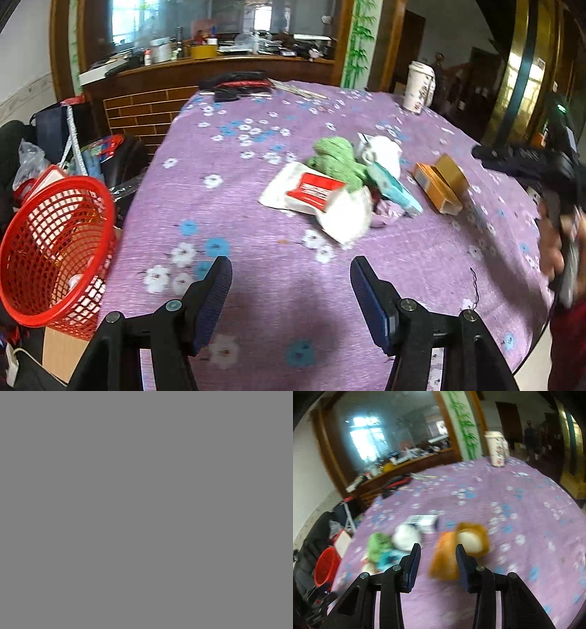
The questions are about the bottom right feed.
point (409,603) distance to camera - 164 millimeters.
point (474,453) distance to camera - 839 millimeters.
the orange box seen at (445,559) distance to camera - 191 millimeters.
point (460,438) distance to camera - 760 millimeters.
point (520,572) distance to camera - 143 millimeters.
